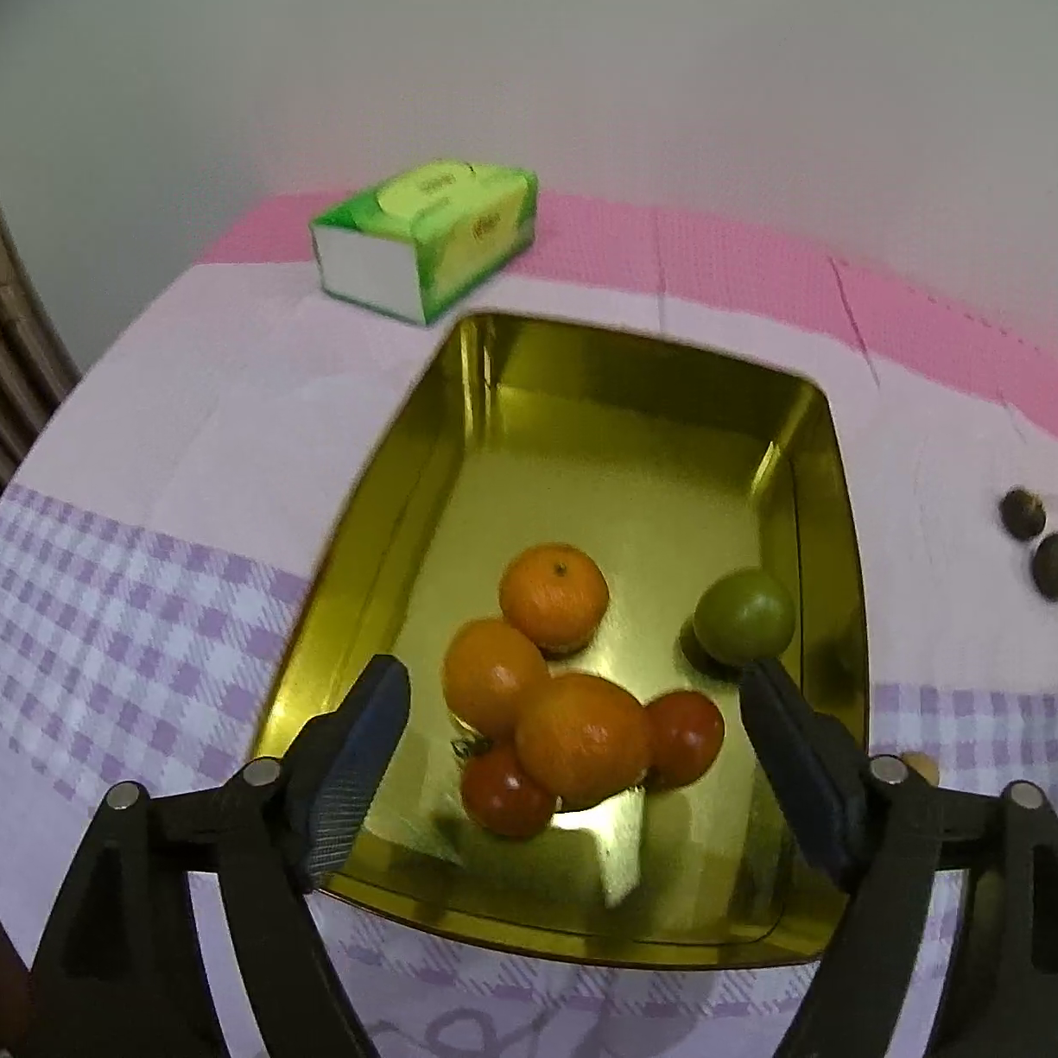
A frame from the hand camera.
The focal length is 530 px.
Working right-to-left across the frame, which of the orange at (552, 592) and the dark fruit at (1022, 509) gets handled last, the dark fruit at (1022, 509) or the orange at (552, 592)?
The orange.

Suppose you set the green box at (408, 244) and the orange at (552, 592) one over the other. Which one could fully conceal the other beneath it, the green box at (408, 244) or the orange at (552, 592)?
The green box.

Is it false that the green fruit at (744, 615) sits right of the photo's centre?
No.

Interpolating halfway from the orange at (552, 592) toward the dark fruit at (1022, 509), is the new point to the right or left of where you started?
Right.

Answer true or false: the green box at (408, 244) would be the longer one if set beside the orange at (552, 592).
True.

